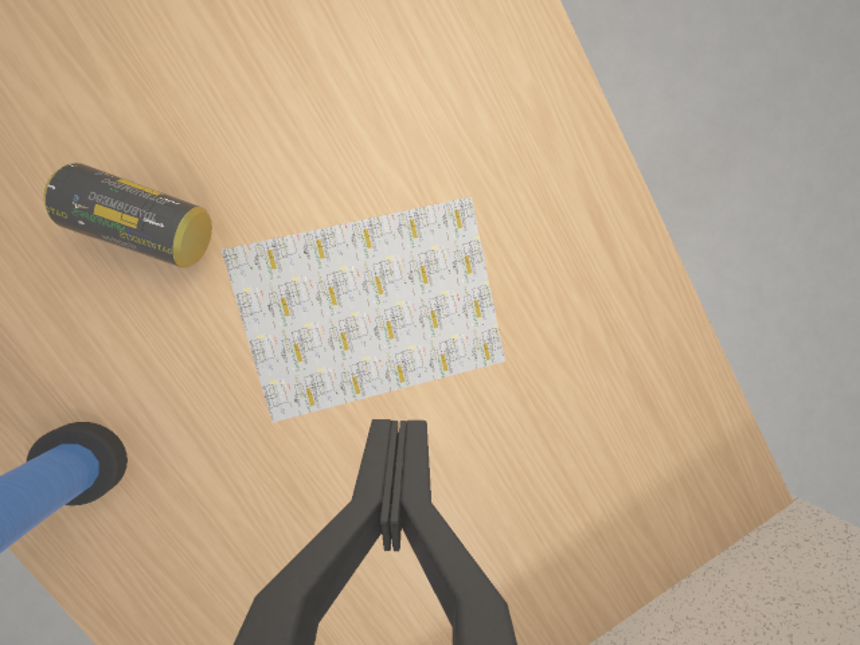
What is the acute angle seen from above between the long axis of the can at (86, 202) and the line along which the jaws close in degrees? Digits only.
19
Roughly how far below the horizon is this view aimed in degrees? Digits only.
80
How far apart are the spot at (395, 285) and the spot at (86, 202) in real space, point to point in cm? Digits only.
30.3
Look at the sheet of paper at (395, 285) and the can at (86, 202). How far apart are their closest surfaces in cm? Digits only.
1.3
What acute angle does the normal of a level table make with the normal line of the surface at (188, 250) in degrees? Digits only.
90
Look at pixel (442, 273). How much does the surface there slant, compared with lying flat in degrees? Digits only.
0
